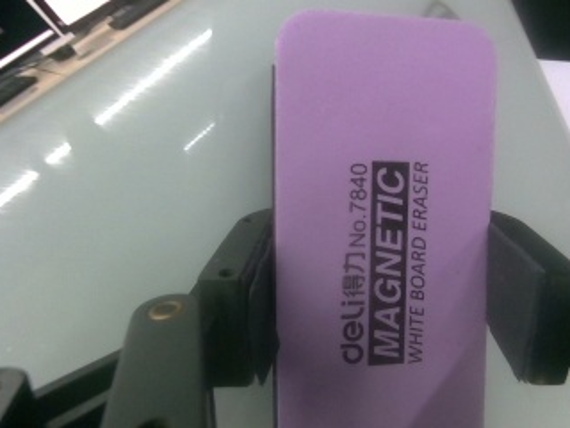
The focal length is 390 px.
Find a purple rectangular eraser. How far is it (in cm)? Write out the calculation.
Pixel: (387, 77)
Edge pixels: (275, 219), (488, 219)
Size in the image = 488 - 275 = 213 px
Physical size ≈ 4.5 cm
Depth = focal length * physical size / size in the image = 390 * 4.5 / 213 = 8.2 cm
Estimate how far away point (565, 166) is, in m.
0.17
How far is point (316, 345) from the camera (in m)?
0.08
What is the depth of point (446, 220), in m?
0.08
